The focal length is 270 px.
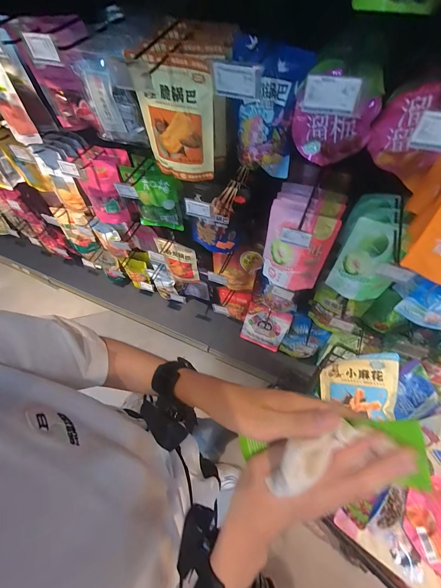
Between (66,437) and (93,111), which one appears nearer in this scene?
(66,437)

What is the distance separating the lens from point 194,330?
5.195 ft

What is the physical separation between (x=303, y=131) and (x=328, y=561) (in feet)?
5.42

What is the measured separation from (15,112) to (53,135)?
134mm

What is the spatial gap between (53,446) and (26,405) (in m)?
0.04

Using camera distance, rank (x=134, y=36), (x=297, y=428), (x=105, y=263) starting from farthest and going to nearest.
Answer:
(x=105, y=263) → (x=134, y=36) → (x=297, y=428)

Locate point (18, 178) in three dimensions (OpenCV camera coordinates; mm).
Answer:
(-842, -482, 1110)

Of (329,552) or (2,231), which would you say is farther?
(2,231)

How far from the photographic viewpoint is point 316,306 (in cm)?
104.8

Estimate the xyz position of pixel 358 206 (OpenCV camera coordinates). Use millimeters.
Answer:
(386, -246, 745)

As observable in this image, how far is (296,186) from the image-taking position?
74.7cm

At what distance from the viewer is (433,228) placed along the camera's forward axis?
17.96 inches

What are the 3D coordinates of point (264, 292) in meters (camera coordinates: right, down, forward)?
(0.184, -0.006, 1.100)

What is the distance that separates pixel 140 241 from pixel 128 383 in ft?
3.14

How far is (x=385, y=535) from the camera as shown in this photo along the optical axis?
53.3 centimetres

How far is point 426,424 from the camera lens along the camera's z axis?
22.51 inches

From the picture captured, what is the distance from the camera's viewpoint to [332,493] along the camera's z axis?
24.8 centimetres

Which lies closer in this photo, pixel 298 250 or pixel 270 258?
pixel 298 250

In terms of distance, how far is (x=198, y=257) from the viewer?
1.38 meters

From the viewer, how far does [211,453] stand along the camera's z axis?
54.64 inches

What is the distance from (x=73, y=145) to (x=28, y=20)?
1.092 ft

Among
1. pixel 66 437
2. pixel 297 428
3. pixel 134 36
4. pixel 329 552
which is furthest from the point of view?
pixel 329 552

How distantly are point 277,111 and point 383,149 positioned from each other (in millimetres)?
226
